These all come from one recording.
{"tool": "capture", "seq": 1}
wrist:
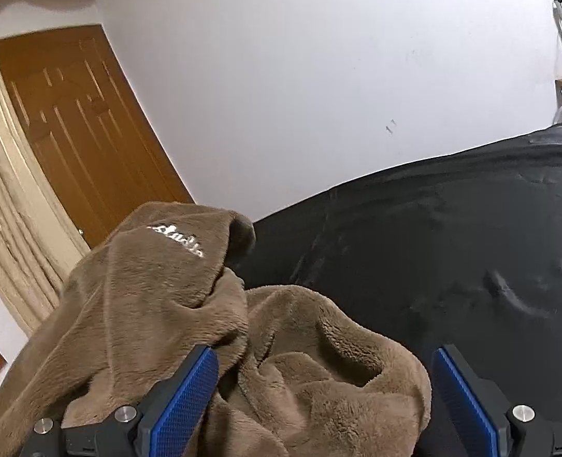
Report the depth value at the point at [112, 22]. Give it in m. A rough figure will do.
approximately 1.5 m
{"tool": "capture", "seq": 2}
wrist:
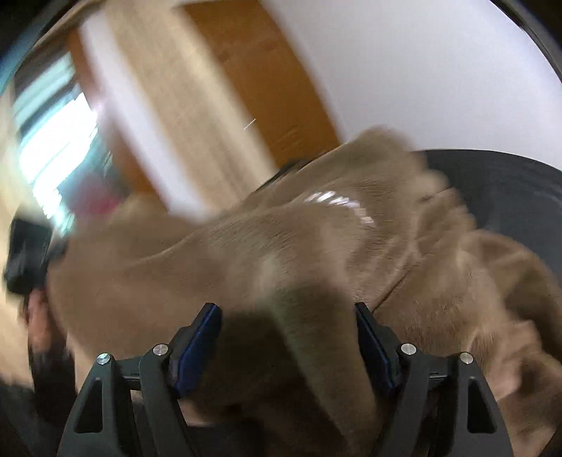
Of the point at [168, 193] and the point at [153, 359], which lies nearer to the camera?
the point at [153, 359]
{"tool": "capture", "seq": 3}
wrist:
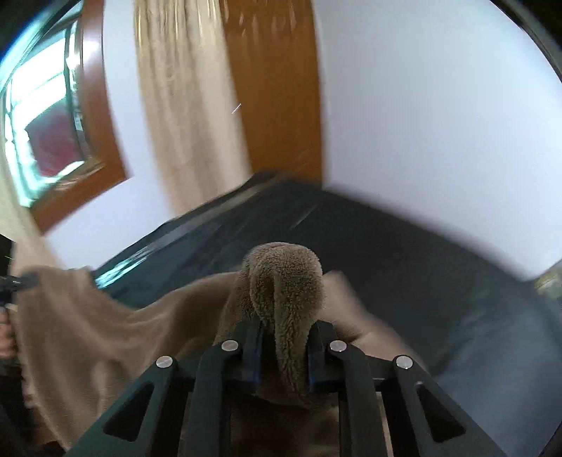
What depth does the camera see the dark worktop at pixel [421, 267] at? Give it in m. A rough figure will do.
approximately 0.3 m
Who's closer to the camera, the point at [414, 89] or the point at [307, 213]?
the point at [307, 213]
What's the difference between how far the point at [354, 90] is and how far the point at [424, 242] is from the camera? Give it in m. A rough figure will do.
approximately 0.9 m
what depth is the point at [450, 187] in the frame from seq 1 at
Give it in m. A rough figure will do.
approximately 0.3 m
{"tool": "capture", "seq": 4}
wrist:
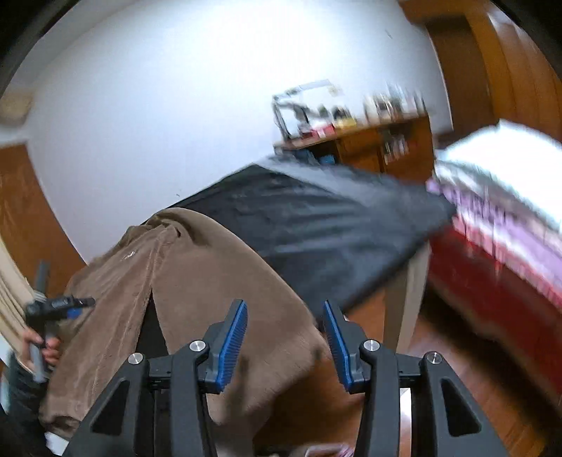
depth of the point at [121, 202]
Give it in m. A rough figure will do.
approximately 1.4 m
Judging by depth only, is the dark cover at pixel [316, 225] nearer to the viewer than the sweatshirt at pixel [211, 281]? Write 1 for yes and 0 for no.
0
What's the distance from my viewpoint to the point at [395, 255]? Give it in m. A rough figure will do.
approximately 0.2 m
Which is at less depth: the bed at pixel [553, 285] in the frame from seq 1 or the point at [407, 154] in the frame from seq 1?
the bed at pixel [553, 285] in the frame from seq 1
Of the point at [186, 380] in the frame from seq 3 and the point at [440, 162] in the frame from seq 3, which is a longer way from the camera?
the point at [440, 162] in the frame from seq 3
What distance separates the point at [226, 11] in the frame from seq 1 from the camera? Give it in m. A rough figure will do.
approximately 1.4 m
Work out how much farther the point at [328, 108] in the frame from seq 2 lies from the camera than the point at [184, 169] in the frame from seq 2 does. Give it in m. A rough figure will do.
approximately 0.5 m
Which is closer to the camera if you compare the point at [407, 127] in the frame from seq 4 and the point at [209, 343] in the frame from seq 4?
the point at [209, 343] in the frame from seq 4
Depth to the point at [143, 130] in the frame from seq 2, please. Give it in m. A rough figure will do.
approximately 0.8 m
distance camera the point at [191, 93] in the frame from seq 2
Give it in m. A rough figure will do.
approximately 0.8 m
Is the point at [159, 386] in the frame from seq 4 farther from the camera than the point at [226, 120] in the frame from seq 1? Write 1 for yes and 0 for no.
0
